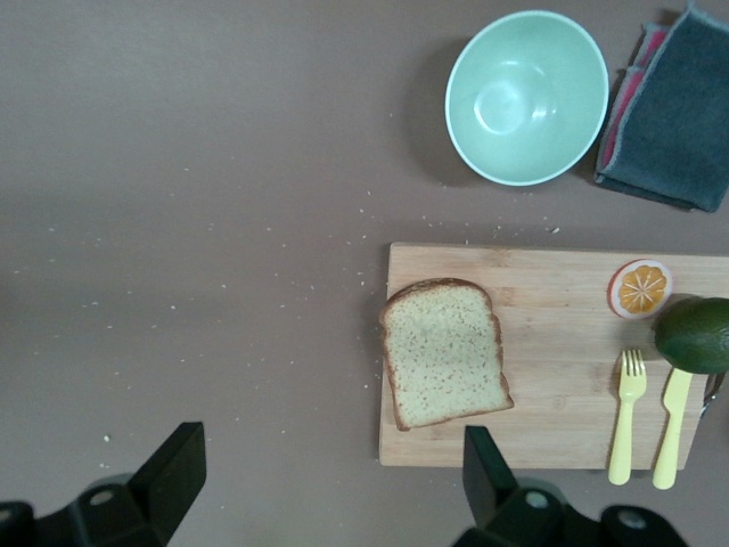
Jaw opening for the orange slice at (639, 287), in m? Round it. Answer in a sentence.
In reality, the orange slice at (639, 287) is 0.06 m wide.
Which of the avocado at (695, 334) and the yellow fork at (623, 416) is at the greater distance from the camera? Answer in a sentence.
Seen from the camera, of the avocado at (695, 334) and the yellow fork at (623, 416) the further one is the yellow fork.
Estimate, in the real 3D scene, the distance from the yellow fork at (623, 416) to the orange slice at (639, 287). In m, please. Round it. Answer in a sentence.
Measured point to point, the yellow fork at (623, 416) and the orange slice at (639, 287) are 0.14 m apart.
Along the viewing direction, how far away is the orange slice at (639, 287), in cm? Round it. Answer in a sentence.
The orange slice at (639, 287) appears at a camera distance of 40 cm.
